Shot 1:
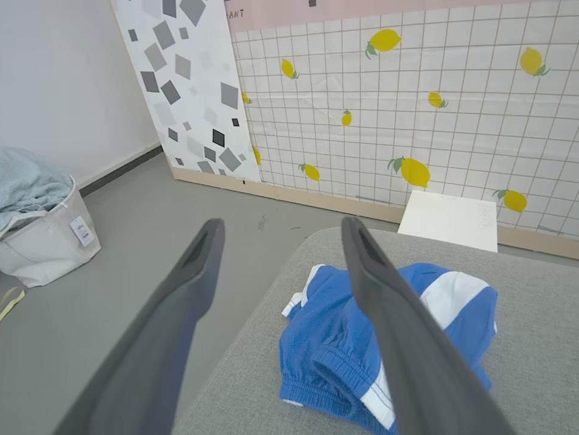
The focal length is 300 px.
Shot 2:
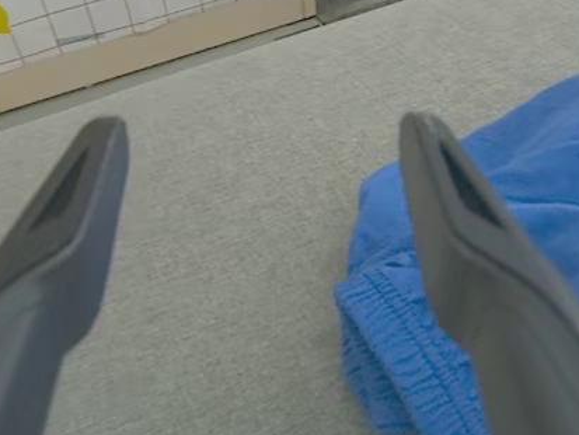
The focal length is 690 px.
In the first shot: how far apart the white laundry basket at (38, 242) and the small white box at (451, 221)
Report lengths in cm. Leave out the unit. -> 129.1
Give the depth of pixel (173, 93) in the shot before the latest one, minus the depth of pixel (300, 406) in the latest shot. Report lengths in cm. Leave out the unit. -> 90.7
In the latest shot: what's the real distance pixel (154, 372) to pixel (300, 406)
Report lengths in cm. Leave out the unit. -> 5.5
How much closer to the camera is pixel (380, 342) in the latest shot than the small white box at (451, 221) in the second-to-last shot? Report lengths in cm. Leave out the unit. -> 59.5
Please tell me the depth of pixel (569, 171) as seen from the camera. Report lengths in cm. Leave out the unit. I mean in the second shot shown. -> 22.9
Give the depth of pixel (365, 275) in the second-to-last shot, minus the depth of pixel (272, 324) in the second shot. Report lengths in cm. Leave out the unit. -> -17.1
